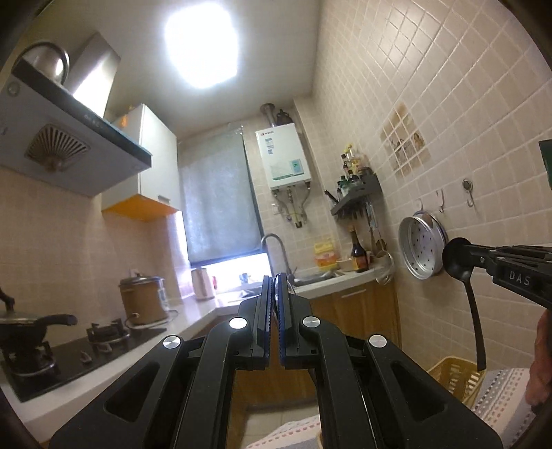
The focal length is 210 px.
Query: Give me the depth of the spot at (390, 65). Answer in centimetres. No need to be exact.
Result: About 53 cm.
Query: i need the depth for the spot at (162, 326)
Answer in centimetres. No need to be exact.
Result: I'd say 78 cm.
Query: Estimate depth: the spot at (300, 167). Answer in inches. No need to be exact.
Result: 63 in.
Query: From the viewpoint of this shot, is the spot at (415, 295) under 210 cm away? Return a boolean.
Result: True
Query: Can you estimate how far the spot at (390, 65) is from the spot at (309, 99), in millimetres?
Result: Around 1242 mm.
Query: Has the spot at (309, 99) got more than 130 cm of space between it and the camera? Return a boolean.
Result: True
